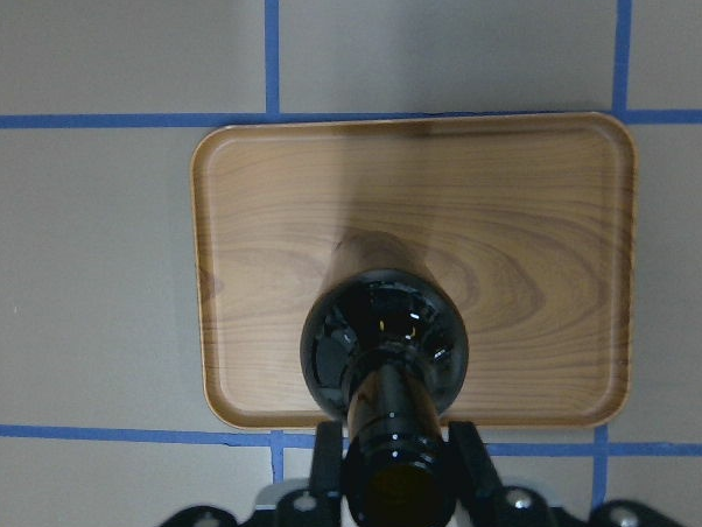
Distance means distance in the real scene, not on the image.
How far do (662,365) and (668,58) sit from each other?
0.709 ft

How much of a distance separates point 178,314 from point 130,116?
150 mm

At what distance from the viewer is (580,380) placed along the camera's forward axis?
392 millimetres

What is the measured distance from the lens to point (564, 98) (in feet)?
1.22

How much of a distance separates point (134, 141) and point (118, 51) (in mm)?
64

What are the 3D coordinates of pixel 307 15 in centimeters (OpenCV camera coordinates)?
(-3.1, -17.3, 37.6)

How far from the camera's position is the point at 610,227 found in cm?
37.8

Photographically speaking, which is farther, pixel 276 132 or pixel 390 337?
pixel 276 132

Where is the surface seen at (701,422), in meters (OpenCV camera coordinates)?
(0.258, 0.117, 0.395)

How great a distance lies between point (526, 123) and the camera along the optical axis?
14.65 inches

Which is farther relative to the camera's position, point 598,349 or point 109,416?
point 109,416

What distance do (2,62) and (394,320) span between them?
0.37 m

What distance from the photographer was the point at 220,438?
41.9cm

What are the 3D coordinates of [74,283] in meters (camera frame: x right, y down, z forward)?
(-0.210, 0.015, 0.411)

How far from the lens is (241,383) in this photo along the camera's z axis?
410 mm

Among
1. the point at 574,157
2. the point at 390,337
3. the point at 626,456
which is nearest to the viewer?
the point at 390,337

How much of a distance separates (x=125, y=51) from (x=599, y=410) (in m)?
0.43

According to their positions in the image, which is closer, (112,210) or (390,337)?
(390,337)

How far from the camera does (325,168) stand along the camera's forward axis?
386 millimetres

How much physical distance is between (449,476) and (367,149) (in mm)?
282

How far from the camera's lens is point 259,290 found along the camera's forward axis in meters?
0.40

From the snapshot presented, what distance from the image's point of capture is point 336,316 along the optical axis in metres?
0.21

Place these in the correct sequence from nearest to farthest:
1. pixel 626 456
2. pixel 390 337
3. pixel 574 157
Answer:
pixel 390 337 → pixel 574 157 → pixel 626 456
